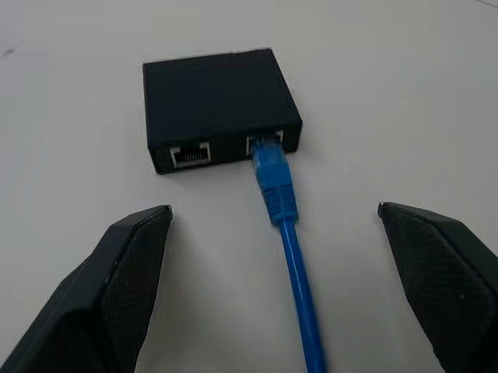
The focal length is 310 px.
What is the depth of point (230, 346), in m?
0.090
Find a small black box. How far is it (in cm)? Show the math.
Location: (217, 106)
Edge pixels: (145, 120), (291, 95)
Apparent size = sqrt((291 - 145)^2 + (120 - 95)^2) = 148 px
Actual size: about 5.7 cm
Depth = focal length * actual size / apparent size = 310 * 5.7 / 148 = 11.9 cm
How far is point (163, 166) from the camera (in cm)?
11.7
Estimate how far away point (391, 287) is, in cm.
9.8
